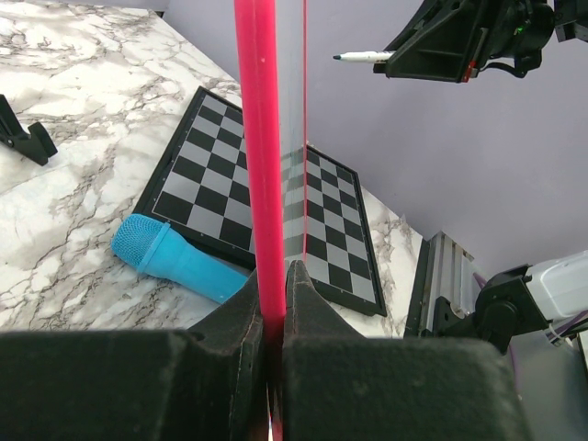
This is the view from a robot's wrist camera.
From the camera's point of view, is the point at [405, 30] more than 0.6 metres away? no
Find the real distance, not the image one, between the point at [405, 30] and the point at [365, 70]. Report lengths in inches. 13.5 inches
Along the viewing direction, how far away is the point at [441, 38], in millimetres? 326 millimetres
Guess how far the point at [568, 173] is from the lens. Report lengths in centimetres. 60.7 centimetres
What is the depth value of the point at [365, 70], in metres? 0.660 metres
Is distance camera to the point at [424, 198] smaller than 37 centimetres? no
